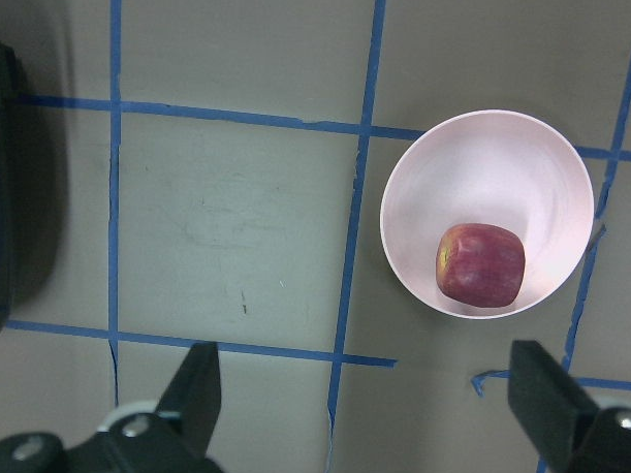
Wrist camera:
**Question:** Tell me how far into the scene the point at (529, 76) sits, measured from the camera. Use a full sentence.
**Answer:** The camera is separated from the point at (529, 76) by 0.451 metres.

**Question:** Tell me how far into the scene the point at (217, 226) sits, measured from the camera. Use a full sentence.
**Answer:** The camera is separated from the point at (217, 226) by 0.486 metres.

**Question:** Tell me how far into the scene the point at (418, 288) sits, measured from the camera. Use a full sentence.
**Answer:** The camera is separated from the point at (418, 288) by 0.466 metres.

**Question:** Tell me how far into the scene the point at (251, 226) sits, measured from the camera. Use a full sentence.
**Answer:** The camera is separated from the point at (251, 226) by 0.484 metres.

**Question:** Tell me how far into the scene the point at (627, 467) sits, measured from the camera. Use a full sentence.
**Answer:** The camera is separated from the point at (627, 467) by 0.087 metres.

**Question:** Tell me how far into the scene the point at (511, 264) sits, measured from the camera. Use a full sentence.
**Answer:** The camera is separated from the point at (511, 264) by 0.408 metres.

